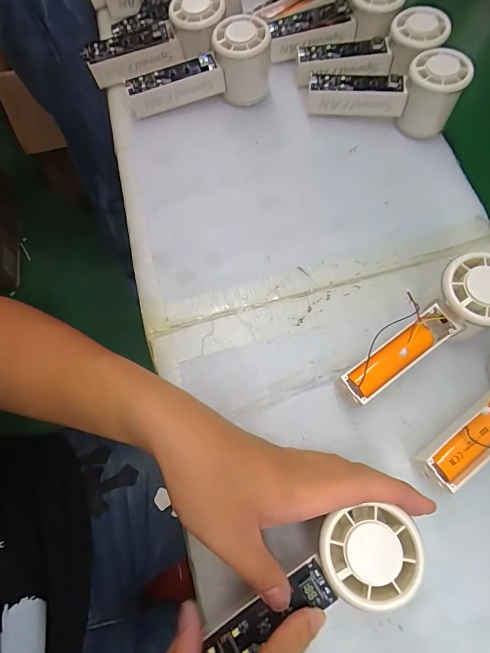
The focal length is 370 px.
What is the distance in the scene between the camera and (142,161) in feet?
1.224

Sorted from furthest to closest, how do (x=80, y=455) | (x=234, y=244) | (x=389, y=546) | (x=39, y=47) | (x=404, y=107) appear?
(x=39, y=47) > (x=80, y=455) > (x=404, y=107) > (x=234, y=244) > (x=389, y=546)

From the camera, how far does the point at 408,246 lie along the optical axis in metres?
0.349

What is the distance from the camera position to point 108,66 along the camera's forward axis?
0.386 meters

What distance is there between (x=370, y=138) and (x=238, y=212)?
174 mm

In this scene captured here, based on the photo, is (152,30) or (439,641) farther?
(152,30)

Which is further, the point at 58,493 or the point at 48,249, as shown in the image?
the point at 48,249

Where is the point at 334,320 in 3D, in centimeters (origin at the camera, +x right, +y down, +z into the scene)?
(7.8, -0.6, 31.9)

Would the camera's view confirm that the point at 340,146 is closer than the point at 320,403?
No

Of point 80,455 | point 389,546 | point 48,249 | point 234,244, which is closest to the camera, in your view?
point 389,546

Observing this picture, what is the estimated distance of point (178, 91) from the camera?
37.6cm

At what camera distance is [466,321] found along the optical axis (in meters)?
0.271

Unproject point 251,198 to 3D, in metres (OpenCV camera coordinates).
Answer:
(0.006, -0.126, 0.361)

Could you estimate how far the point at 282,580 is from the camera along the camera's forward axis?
0.211 m

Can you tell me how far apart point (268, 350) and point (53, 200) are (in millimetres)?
1056

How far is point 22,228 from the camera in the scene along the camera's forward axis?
1.148 meters

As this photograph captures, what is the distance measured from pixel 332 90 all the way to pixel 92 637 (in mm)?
594

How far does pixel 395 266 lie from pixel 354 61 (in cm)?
23.5

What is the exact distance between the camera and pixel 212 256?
13.13 inches

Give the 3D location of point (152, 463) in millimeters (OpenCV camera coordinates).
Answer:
(-109, 161, 431)

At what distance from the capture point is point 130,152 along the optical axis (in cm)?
37.7

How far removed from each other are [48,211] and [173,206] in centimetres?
95.8

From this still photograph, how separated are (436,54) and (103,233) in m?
0.927
